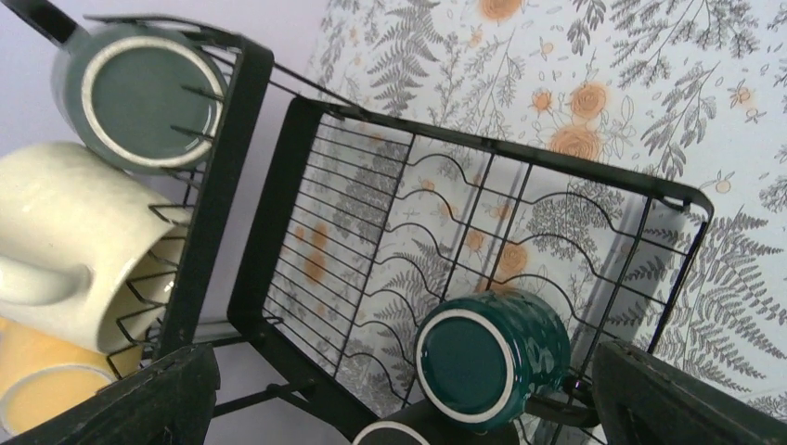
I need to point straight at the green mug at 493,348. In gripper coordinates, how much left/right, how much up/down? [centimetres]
5.6 centimetres to the right, 10.0 centimetres down

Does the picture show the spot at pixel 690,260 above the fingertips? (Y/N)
Y

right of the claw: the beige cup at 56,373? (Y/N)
N

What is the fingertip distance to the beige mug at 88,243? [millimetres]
Approx. 183 millimetres

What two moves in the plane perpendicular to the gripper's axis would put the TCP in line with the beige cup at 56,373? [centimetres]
19.4 centimetres to the left, 10.0 centimetres down

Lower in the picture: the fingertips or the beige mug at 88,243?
The fingertips

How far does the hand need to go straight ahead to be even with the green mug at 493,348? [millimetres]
Approx. 116 millimetres

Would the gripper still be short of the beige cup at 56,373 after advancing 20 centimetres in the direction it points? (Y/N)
N

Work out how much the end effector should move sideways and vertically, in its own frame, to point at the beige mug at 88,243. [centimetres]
15.3 centimetres to the left, 2.1 centimetres down

